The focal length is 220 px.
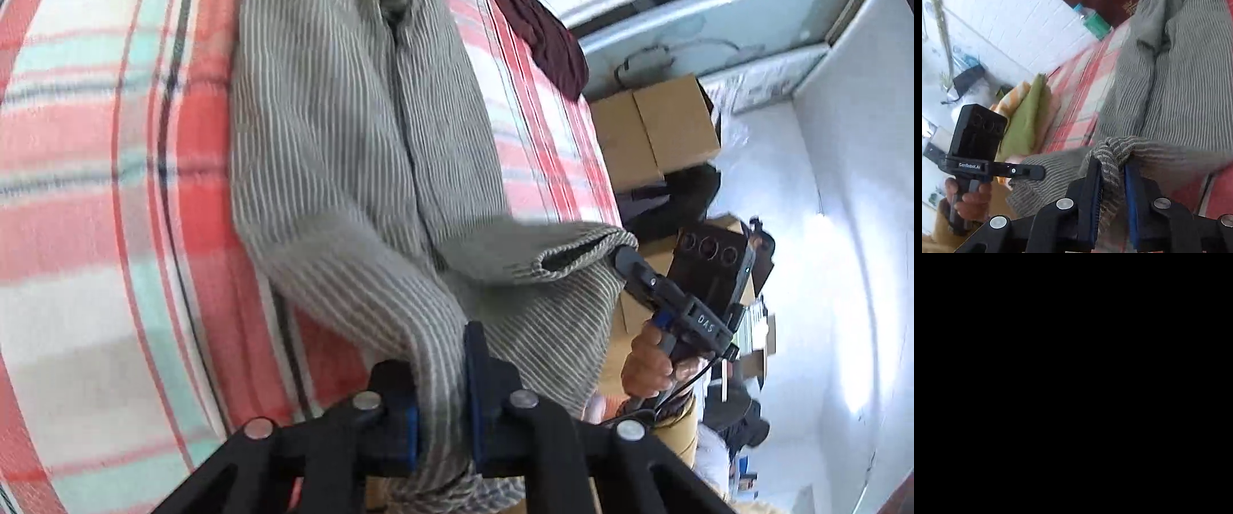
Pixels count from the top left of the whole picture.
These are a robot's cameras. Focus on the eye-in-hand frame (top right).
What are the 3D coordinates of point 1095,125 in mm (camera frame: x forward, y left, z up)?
(400, -33, 2)

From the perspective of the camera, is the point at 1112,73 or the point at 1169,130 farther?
the point at 1112,73

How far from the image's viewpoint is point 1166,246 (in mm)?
61

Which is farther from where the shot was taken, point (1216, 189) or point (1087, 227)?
point (1216, 189)

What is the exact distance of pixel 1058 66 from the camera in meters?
1.064

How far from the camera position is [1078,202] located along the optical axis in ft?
0.275

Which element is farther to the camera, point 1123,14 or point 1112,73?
point 1123,14

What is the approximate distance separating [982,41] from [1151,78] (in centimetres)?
118.8

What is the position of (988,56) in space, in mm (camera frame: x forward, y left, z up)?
(1288, 600, 436)

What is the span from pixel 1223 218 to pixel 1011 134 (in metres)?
0.572

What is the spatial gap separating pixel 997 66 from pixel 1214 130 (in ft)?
4.663

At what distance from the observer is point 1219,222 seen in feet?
0.201

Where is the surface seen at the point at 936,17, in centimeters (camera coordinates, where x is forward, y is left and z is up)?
(106.0, 95.3, 64.6)

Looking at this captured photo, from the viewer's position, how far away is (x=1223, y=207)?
0.144 meters

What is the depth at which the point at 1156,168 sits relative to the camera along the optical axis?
135 millimetres

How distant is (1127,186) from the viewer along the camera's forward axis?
0.095m

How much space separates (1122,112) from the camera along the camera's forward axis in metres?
0.299

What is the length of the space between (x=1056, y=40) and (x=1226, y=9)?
0.771 m

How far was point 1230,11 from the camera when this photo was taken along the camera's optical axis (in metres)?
0.218

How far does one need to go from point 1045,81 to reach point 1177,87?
442 mm

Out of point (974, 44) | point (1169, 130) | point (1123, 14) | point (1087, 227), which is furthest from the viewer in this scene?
point (974, 44)

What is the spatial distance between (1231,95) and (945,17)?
1522 millimetres

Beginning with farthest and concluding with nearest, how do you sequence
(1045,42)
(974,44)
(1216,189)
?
(974,44)
(1045,42)
(1216,189)
